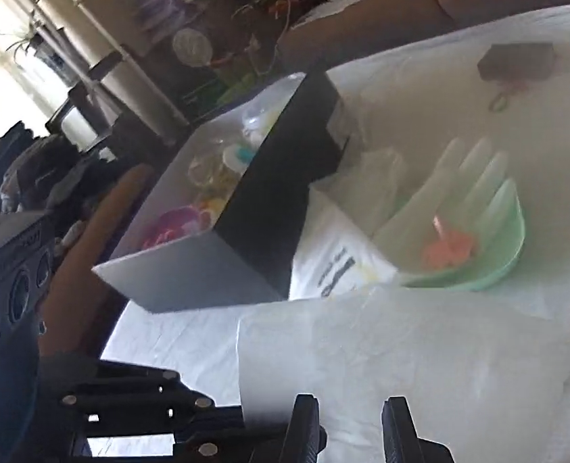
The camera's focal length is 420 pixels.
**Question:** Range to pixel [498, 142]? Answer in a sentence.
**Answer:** The camera sees pixel [498, 142] at a depth of 39.4cm.

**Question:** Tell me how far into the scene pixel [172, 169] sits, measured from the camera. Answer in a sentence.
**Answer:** The range from the camera to pixel [172, 169] is 68.9cm.

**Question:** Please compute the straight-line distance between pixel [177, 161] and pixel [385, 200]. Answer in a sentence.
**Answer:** The distance separating pixel [177, 161] and pixel [385, 200] is roughly 43.5cm.

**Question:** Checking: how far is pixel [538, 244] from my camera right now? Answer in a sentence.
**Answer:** The photo places pixel [538, 244] at a depth of 28.4cm.

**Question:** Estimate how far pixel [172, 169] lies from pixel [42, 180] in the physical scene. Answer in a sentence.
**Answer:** From pixel [42, 180] to pixel [172, 169] it is 76.6cm.

